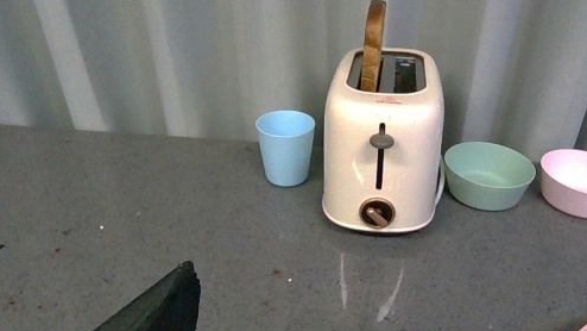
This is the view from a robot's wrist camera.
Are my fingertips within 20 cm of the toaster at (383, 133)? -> No.
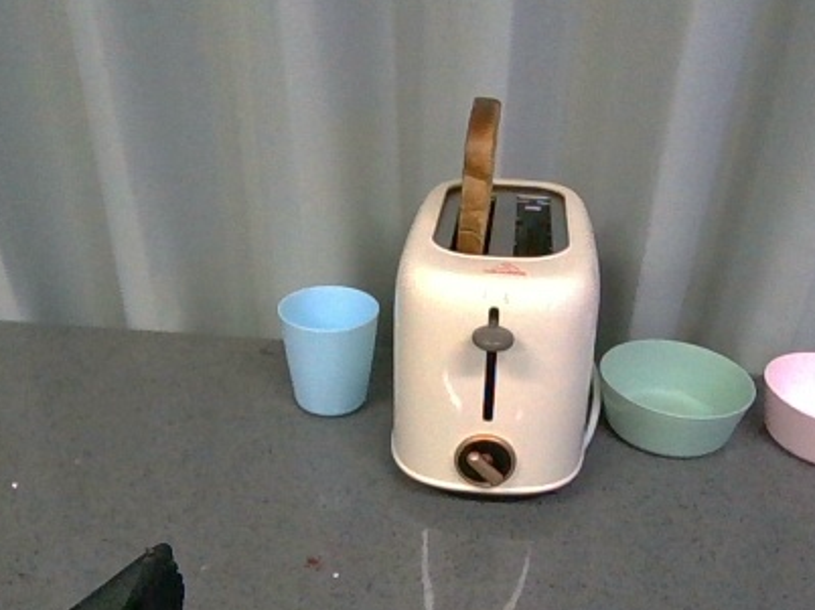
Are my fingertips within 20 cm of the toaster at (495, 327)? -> No.
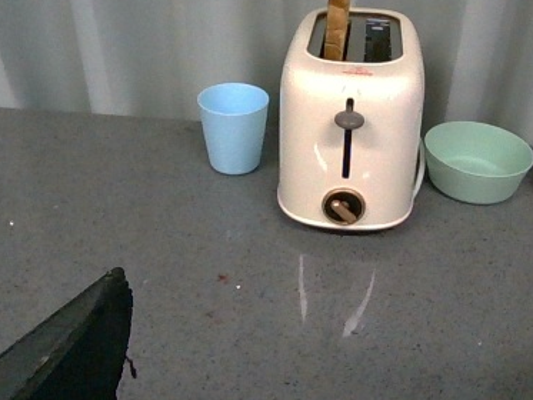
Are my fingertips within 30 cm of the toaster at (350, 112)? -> No.
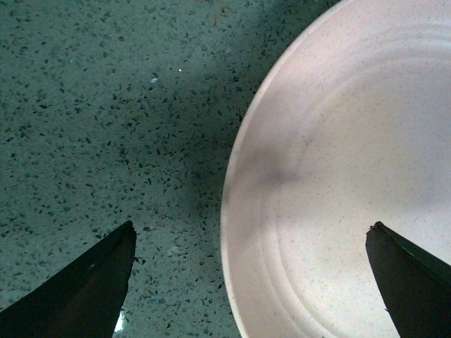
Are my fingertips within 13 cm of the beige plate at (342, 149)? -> Yes.
